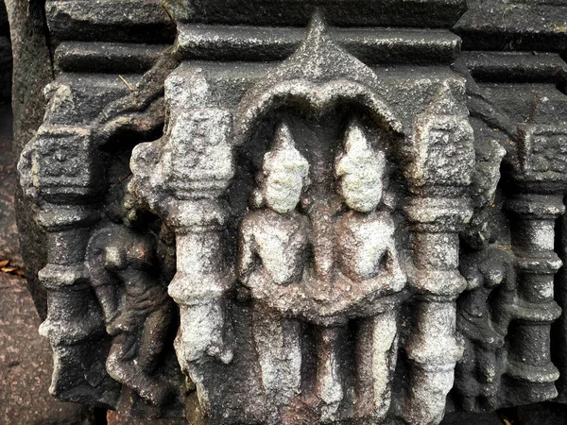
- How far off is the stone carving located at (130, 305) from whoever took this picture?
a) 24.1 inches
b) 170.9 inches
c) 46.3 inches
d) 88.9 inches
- c) 46.3 inches
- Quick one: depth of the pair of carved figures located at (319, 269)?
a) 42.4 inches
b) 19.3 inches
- a) 42.4 inches
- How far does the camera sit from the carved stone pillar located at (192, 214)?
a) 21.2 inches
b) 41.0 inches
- b) 41.0 inches
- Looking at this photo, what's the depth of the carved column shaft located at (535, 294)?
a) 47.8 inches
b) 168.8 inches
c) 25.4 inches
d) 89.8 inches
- a) 47.8 inches
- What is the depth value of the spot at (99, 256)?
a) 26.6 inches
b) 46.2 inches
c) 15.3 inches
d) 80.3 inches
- b) 46.2 inches
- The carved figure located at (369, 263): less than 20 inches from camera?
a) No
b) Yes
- a) No
